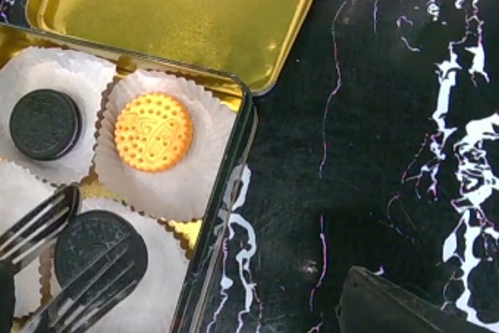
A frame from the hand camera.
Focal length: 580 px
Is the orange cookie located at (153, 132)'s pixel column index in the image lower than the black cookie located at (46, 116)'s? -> No
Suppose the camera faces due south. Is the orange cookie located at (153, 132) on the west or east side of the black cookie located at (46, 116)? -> West
